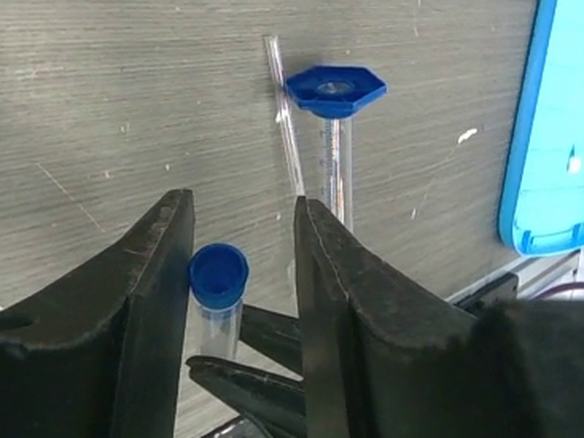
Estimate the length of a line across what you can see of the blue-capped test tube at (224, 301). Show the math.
True size ≈ 1.0 cm
Endpoints: (196, 301), (242, 301)
Apparent size = 242 − 196 = 46 px
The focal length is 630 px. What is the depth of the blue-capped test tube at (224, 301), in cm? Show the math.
Distance = focal length × true size ÷ apparent size = 630 × 1.0 ÷ 46 = 13.7 cm
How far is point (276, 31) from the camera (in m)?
0.350
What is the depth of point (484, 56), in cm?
52.4
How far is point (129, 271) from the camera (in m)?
0.094
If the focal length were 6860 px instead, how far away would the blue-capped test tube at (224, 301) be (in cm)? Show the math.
Distance = focal length × true size ÷ apparent size = 6860 × 1.0 ÷ 46 = 149.1 cm
